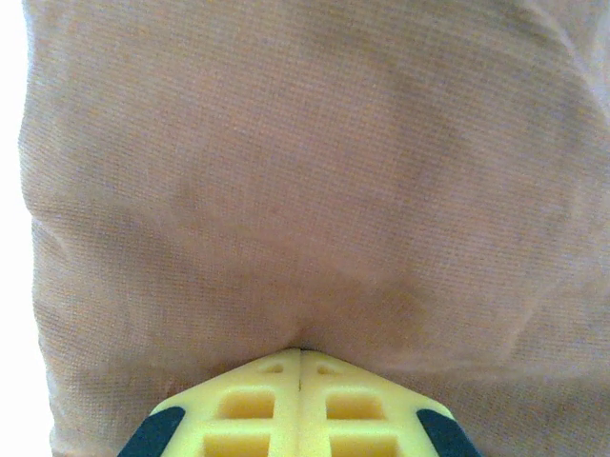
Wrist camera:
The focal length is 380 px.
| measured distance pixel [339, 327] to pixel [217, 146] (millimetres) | 47 |
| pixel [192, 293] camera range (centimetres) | 7.9 |
